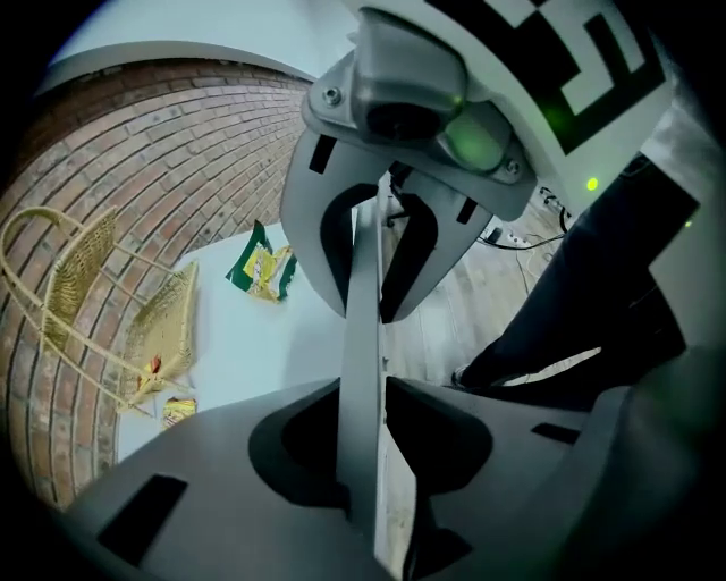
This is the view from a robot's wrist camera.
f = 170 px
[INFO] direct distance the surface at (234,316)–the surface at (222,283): 99 millimetres
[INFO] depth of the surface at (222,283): 269 millimetres
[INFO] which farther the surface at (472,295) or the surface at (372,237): The surface at (472,295)
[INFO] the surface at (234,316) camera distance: 223 millimetres
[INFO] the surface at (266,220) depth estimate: 837 millimetres
